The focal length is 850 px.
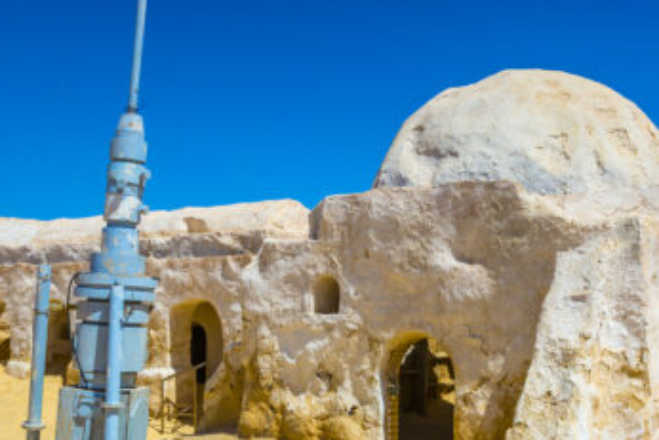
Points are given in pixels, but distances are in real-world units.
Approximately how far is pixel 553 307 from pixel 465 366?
1.58 metres

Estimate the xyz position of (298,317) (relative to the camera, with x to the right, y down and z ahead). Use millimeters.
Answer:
(-429, 1347, 11774)

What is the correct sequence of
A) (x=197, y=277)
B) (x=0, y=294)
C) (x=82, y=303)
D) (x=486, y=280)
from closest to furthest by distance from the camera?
1. (x=82, y=303)
2. (x=486, y=280)
3. (x=197, y=277)
4. (x=0, y=294)

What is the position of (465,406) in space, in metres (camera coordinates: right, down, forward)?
(1.63, 2.24, 10.06)

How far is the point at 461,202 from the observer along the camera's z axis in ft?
34.5

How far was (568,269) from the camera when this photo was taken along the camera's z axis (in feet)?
30.8

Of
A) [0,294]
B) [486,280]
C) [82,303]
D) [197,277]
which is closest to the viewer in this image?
[82,303]

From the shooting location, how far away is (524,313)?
32.2 feet

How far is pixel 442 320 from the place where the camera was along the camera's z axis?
34.4ft

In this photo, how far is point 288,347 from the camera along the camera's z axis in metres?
11.9

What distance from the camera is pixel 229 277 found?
13727mm

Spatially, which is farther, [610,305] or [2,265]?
[2,265]

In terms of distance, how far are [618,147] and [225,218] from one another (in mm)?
8536

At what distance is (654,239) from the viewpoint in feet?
30.4

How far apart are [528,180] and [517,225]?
2044 millimetres

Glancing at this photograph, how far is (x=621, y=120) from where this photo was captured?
41.7 ft

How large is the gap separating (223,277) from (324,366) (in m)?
3.07

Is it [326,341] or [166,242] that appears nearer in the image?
[326,341]

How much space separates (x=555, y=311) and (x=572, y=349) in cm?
52

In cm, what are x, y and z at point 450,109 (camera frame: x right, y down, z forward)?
(189, -171, 1319)

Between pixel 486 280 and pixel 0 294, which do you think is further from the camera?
pixel 0 294

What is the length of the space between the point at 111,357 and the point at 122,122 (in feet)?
8.10

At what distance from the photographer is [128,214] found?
8848 millimetres
